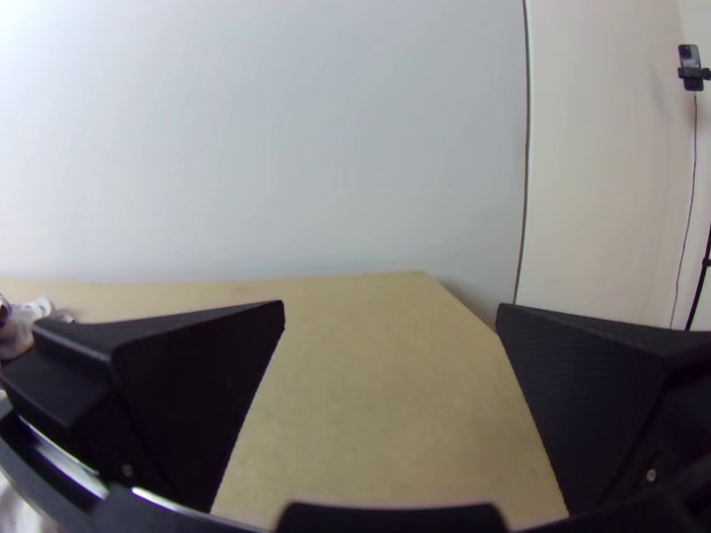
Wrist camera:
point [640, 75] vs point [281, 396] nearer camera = point [281, 396]
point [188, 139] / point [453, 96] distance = 491 mm
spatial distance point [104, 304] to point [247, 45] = 484 mm
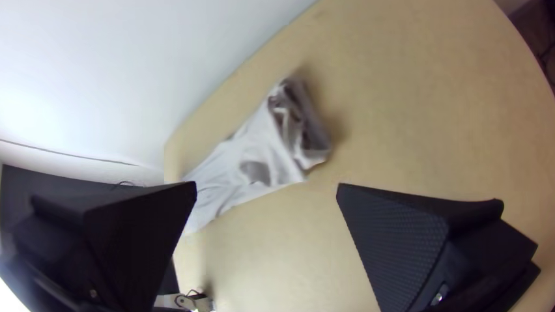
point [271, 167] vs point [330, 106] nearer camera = point [330, 106]
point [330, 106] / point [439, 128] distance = 194 mm
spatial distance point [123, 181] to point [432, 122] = 1837 mm
